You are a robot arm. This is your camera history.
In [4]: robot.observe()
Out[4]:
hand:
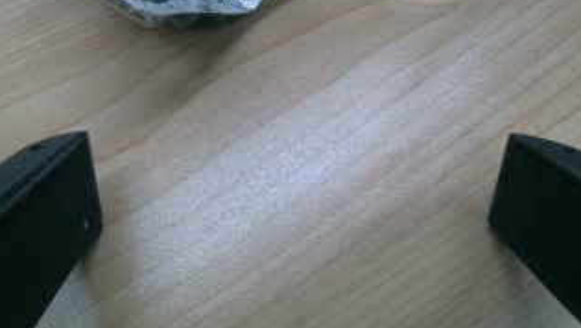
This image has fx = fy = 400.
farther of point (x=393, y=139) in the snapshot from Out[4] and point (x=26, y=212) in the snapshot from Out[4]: Point (x=393, y=139) in the snapshot from Out[4]
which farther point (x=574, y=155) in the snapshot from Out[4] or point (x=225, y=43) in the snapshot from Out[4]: Point (x=225, y=43) in the snapshot from Out[4]
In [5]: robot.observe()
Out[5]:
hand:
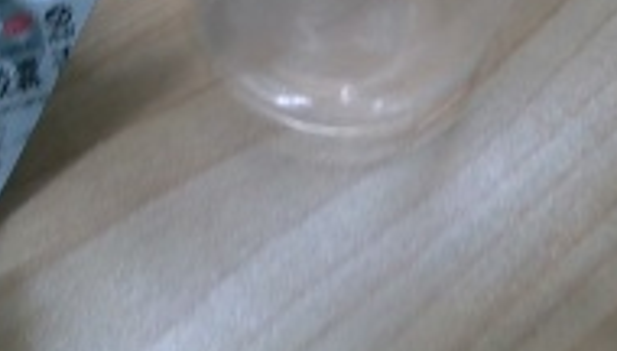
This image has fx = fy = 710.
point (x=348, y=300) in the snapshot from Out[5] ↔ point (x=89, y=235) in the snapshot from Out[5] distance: 4cm
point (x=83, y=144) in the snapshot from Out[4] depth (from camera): 8cm
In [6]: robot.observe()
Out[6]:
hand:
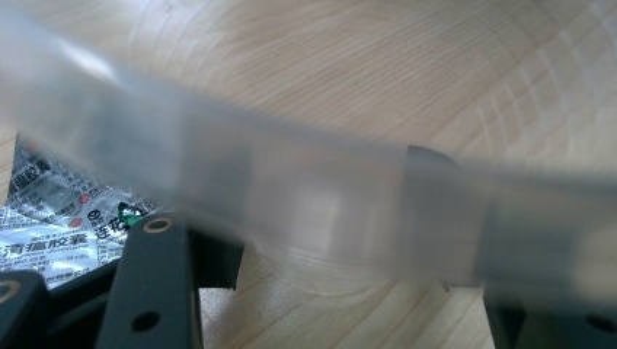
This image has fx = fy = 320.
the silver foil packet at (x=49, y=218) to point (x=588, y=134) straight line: 20cm
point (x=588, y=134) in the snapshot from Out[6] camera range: 12cm
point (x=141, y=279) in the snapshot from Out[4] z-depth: 9cm
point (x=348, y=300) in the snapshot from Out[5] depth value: 10cm
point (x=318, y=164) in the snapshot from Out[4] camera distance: 10cm
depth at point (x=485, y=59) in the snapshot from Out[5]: 12cm
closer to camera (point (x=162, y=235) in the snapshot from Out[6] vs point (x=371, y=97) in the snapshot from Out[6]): Point (x=162, y=235) in the snapshot from Out[6]
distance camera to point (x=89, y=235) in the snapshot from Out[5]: 10cm
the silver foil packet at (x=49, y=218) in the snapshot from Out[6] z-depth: 10cm
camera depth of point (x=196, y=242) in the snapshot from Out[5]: 10cm
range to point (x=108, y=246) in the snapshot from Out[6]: 9cm
